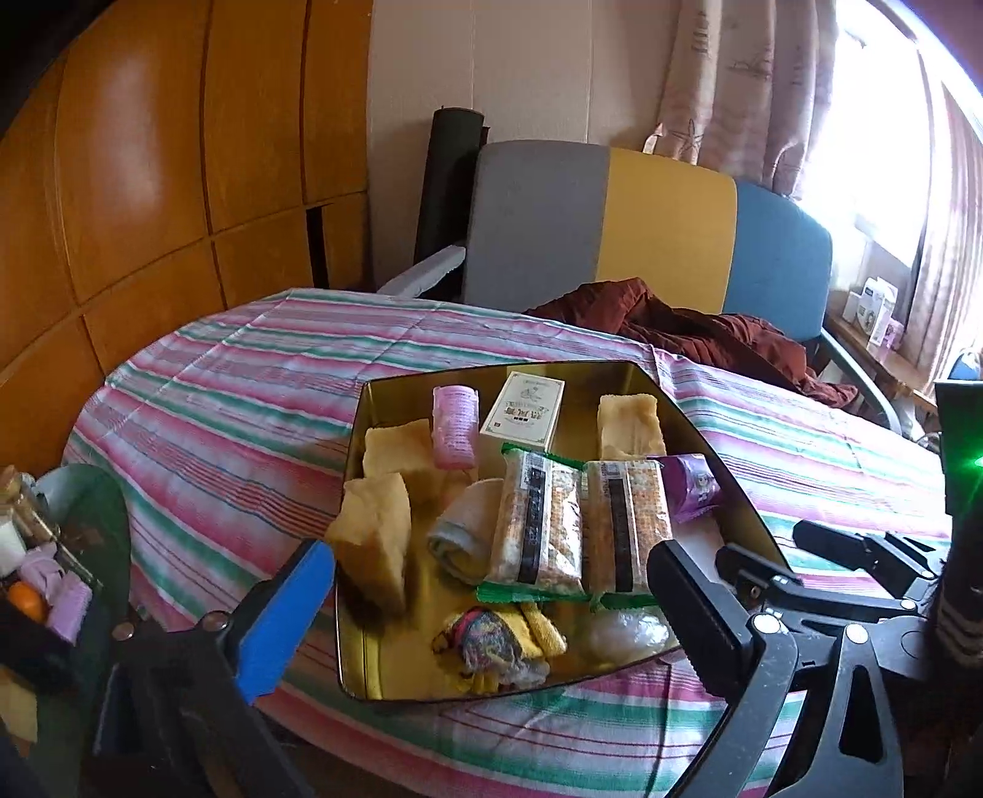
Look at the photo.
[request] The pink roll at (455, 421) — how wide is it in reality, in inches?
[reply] 1.4
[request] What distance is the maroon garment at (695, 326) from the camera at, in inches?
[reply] 23.4
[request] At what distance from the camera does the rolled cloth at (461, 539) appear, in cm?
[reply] 21.2
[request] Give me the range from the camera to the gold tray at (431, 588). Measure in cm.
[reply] 23.2
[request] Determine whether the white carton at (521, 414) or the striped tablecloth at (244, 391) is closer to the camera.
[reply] white carton
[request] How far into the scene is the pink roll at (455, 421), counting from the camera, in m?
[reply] 0.287
